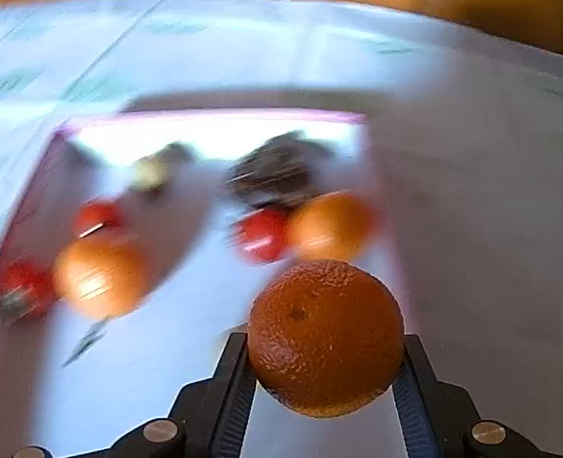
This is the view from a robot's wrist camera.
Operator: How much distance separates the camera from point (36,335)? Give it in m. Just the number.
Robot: 0.189
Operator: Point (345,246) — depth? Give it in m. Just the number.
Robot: 0.202
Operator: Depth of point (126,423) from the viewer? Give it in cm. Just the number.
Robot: 16.7
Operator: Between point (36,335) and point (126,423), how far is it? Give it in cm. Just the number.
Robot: 6.5
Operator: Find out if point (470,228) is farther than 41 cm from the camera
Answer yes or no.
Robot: no
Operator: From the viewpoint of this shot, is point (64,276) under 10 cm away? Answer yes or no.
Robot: no
